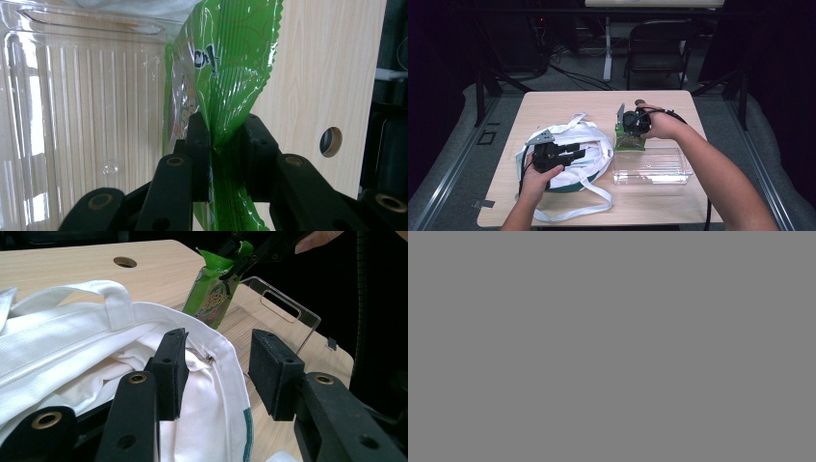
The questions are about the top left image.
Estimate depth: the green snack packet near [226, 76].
About 7.1 cm from the camera.
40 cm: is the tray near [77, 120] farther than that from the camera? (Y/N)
N
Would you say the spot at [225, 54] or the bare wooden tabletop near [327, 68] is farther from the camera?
The bare wooden tabletop near [327, 68] is farther.
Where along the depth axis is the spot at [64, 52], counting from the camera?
About 18.4 cm.
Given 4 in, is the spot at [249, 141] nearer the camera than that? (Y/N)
Y
